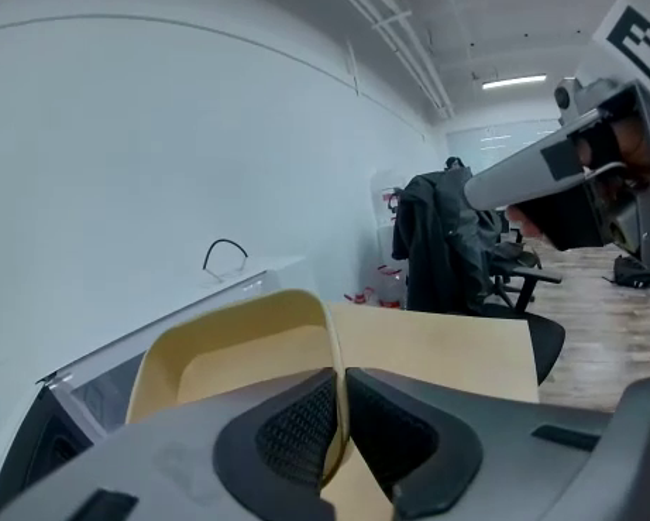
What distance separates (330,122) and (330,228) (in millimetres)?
759

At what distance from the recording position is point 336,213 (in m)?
1.386

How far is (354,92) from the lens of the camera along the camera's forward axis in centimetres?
158.8

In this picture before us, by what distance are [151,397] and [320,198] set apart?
4.074 ft

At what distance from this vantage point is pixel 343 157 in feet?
4.751

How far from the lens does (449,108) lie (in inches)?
127.10

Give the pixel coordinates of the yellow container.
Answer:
(234, 349)

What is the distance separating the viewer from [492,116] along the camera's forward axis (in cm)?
304.9

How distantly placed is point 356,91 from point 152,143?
5.707ft

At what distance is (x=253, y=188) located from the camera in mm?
923

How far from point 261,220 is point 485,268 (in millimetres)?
932

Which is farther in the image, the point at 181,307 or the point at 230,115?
the point at 230,115

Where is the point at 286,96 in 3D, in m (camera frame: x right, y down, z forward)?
(-0.223, -0.934, 1.041)

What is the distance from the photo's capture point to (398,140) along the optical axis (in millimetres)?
2321

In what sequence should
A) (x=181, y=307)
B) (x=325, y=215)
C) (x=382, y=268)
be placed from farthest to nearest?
(x=382, y=268), (x=325, y=215), (x=181, y=307)

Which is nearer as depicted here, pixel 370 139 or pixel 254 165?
pixel 254 165

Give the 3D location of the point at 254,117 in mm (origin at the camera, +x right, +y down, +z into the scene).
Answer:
(-345, -691, 903)

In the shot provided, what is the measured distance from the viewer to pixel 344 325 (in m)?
0.572
